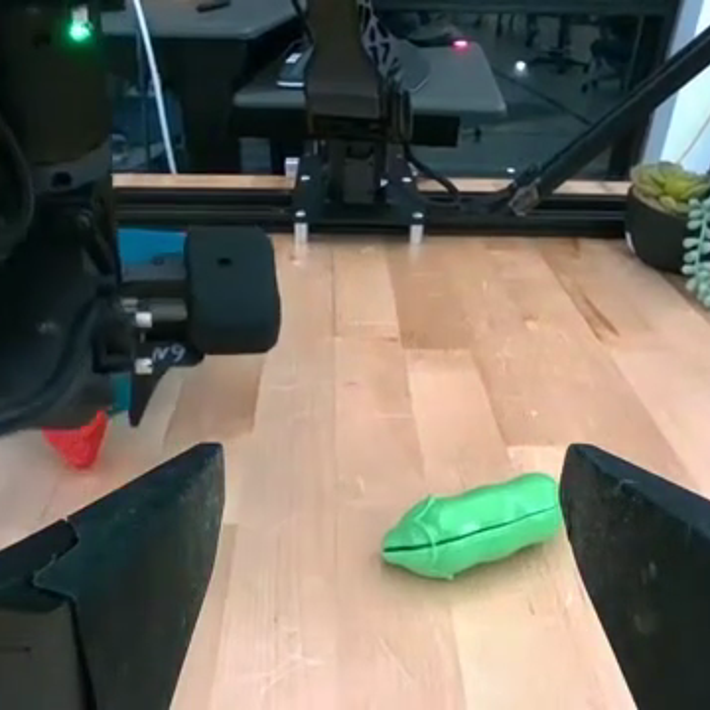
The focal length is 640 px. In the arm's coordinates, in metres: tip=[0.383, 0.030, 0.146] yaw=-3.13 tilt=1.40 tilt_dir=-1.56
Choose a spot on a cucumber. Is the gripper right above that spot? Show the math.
Cucumber: pixel (478, 527)
Going straight down, the gripper lands: below the image
Offset right in the image ~ 0.049 m
Offset up in the image ~ 0.112 m
Image right, in the arm's axes = (cos(yaw), sin(yaw)) = (cos(-3.13), sin(-3.13)) = (-1.000, -0.012)
Image up, in the arm's axes = (-sin(yaw), cos(yaw)) = (0.012, -1.000)
Move = offset right * image right + offset up * image up = 0.049 * (-1.000, -0.012) + 0.112 * (0.012, -1.000) = (-0.048, -0.113) m
Target = tip + move = (0.383, 0.030) + (-0.048, -0.113) = (0.335, -0.083) m
Distance to move = sqrt((-0.048)**2 + (-0.113)**2) = 0.123 m
Lined up (within 0.02 m)? 0.123 >= 0.02, so no
